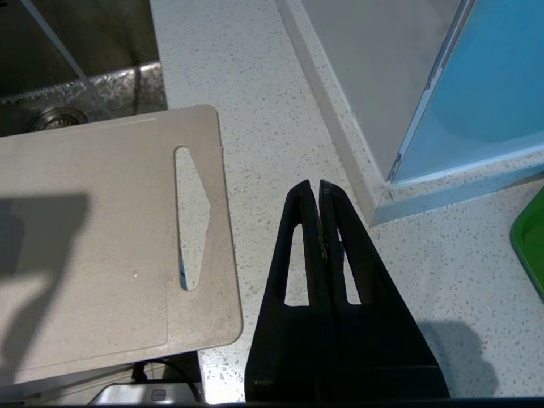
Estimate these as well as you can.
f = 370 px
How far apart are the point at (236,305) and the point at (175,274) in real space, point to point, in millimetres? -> 66 millimetres
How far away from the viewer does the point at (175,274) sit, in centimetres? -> 34.1 centimetres
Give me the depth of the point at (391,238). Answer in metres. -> 0.350 metres
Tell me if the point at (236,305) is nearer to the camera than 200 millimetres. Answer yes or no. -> no
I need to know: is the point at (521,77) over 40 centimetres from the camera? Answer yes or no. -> no
